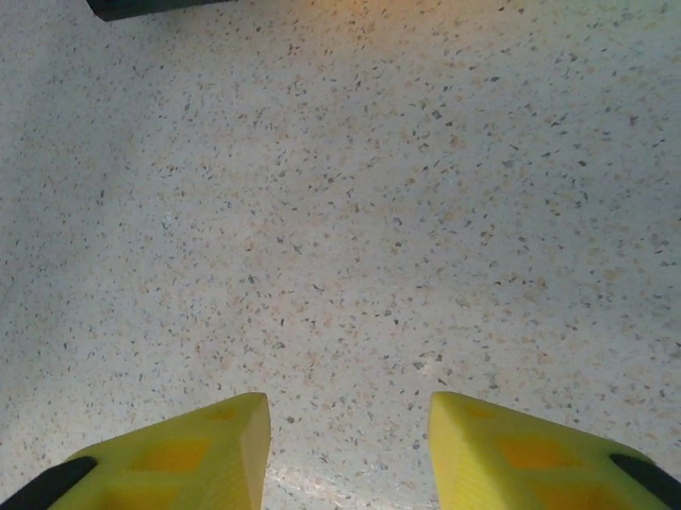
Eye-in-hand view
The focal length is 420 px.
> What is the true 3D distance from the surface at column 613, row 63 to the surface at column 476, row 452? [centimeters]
17.1 centimeters
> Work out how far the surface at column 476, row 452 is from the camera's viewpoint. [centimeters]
6.4 centimeters
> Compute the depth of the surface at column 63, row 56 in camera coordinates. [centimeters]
31.0 centimeters
